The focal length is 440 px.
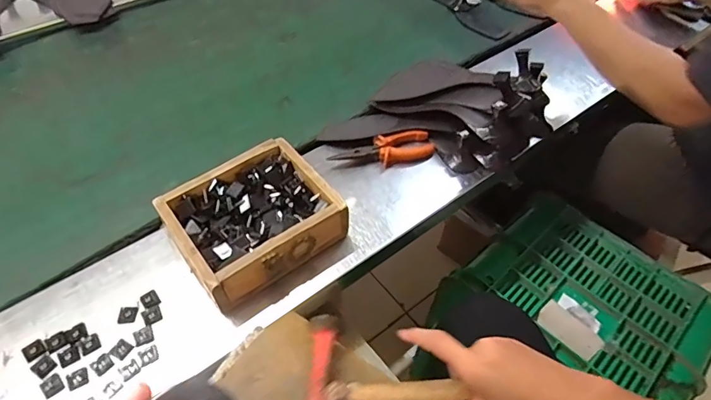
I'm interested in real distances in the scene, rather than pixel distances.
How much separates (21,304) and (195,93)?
0.424 metres

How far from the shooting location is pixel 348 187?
2.067 ft

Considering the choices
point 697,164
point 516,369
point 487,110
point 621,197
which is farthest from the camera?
point 621,197

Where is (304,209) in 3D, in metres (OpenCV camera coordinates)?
(-0.063, 0.011, 0.548)

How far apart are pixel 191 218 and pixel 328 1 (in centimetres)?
68.3

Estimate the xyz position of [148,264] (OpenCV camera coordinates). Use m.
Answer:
(-0.252, 0.079, 0.539)

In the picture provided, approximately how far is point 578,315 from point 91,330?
28.36 inches

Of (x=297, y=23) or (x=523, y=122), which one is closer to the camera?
(x=523, y=122)

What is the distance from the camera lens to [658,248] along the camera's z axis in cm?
96.2

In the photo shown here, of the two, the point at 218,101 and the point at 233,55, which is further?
the point at 233,55

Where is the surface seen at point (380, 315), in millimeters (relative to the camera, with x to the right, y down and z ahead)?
(78, 360, 1382)

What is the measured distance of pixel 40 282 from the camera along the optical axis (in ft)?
1.836

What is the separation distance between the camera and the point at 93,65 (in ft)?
2.771

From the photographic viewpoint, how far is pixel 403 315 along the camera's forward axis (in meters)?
1.415

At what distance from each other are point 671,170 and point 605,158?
4.46 inches

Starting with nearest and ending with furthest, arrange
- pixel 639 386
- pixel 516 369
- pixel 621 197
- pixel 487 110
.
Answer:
pixel 516 369 < pixel 487 110 < pixel 639 386 < pixel 621 197

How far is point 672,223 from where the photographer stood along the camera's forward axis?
34.99 inches

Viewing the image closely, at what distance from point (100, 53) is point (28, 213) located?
0.394 meters

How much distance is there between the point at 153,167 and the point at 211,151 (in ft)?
0.293

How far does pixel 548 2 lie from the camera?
714mm

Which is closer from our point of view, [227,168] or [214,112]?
[227,168]

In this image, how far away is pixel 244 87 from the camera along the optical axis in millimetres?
791

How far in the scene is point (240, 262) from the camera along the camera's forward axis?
0.475 meters
